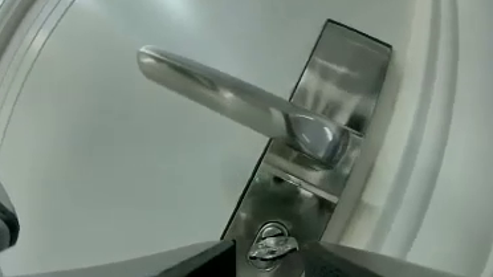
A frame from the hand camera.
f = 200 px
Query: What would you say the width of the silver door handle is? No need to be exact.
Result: ~2 cm
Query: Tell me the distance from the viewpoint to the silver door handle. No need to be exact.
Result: ~9 cm
